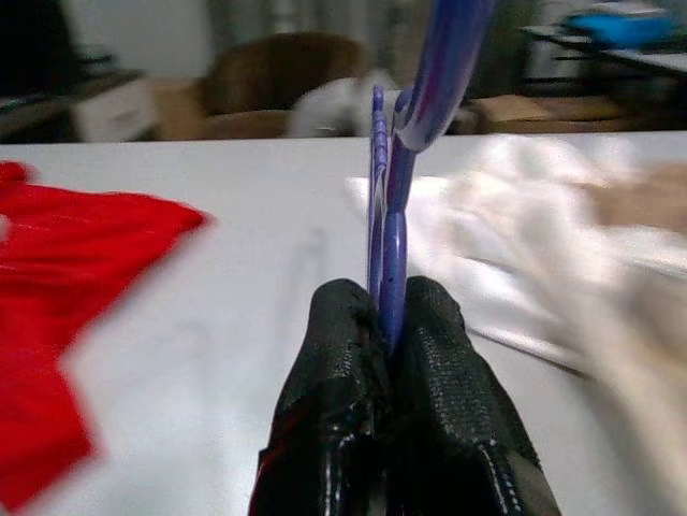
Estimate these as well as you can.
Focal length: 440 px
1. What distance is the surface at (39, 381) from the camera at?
22.1cm
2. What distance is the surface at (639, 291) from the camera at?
21.3cm
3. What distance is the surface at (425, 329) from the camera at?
7.4cm
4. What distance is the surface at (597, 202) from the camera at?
28.8cm
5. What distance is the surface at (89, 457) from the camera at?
20.8cm
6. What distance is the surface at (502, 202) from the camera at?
33.7cm
